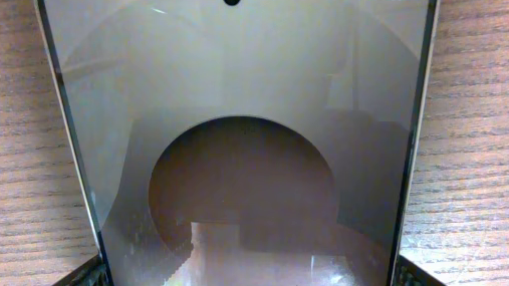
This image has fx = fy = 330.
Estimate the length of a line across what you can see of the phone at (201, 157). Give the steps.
True span ≈ 7.8 cm
Edges: (74, 157), (414, 157)
Apparent span = 414 - 74 = 340 px
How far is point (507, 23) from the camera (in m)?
0.072
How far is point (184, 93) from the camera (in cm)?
6.9
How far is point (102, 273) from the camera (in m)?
0.083
